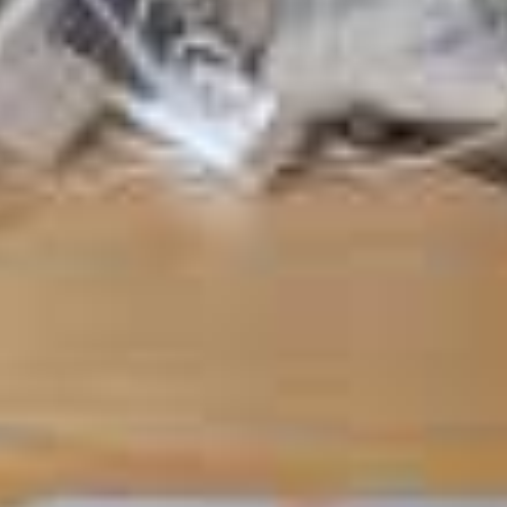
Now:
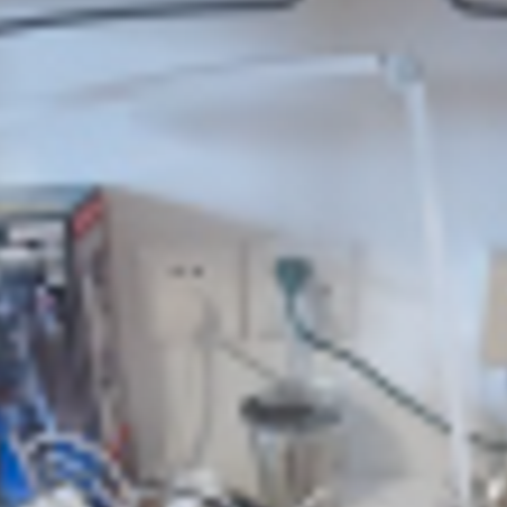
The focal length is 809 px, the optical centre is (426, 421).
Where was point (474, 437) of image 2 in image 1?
out of view
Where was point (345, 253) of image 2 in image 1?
out of view
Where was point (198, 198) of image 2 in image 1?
out of view
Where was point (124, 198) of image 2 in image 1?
out of view
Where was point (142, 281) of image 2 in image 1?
out of view
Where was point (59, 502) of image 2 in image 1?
out of view
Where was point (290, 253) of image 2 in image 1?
out of view
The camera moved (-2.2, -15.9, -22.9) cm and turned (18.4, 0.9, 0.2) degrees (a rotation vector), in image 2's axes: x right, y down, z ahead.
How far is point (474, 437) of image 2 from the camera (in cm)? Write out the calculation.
Match in image 1: out of view, so can't triangulate
Depth by eye ≈ 69.9 cm
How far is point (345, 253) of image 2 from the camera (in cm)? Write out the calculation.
Match in image 1: out of view, so can't triangulate
Depth by eye ≈ 65.1 cm
